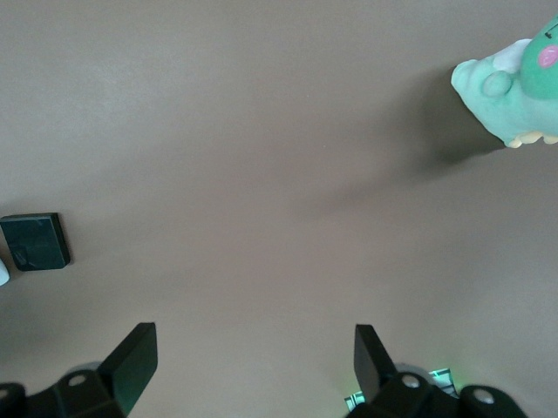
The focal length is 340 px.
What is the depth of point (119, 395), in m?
0.12
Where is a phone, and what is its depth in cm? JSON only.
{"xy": [35, 243], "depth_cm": 48.1}
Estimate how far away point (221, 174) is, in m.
0.47
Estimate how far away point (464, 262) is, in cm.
52.5
